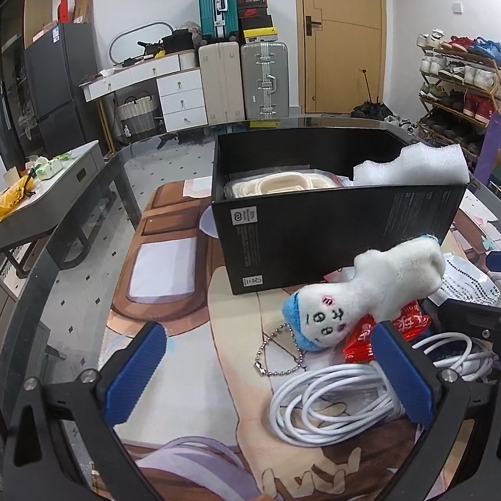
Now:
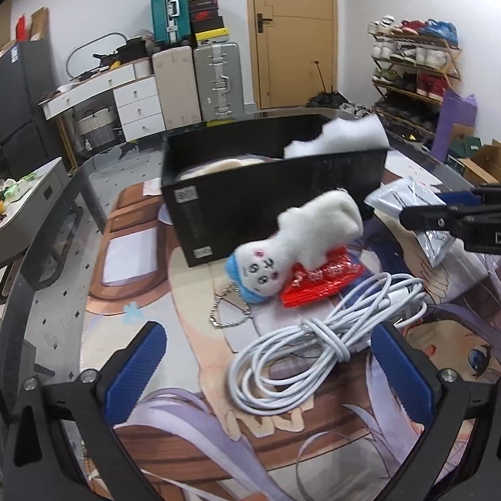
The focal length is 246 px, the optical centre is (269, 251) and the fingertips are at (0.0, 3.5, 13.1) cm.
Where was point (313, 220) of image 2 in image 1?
[398, 271]
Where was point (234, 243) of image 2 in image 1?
[290, 275]
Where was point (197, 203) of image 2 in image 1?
[254, 226]
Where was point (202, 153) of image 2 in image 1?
[255, 160]
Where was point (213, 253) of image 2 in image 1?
[264, 282]
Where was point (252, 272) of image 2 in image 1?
[315, 321]
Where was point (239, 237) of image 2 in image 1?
[295, 267]
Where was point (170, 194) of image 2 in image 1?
[224, 212]
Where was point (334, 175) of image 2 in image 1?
[412, 211]
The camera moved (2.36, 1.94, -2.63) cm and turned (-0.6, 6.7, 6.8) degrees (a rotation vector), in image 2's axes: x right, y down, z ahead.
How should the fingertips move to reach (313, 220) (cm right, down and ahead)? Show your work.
Match in image 1: (398, 271)
Lens distortion: too large to triangulate
Depth ≈ 13.4 cm
Right of the camera ≈ 2.5 cm
Down from the camera ≈ -1.8 cm
Offset = (right, down, depth) - fingertips = (2.5, -1.8, 13.4) - (0.0, 3.5, 13.1) = (2.5, -5.3, 0.3) cm
Would the fingertips close on that exact spot? no
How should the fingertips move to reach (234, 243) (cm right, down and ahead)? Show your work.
Match in image 1: (290, 275)
Lens distortion: small
With the camera's turn undone = (290, 275) rotated by (0.6, -6.7, -6.8) degrees = (264, 271)
Shift in x = 264 - 234 = 30 px
Pixels from centre = 264 - 269 = -5 px
Depth = (focal length × move right - pixels from centre × move ahead) / shift = (246 × 2.36 - (-5) × (-2.63)) / 30 = (580.56 - 13.15) / 30 = 567.41 / 30 = 18.9 cm
Right of the camera = (x - centre x) × depth / focal length = (234 - 269) × 18.9 / 246 = -2.7 cm
Down from the camera = (y - centre y) × depth / focal length = (243 - 251) × 18.9 / 246 = -0.6 cm
Offset = (right, down, depth) - fingertips = (-2.7, -0.6, 18.9) - (0.0, 3.5, 13.1) = (-2.7, -4.1, 5.8) cm
Would the fingertips close on that exact spot? no
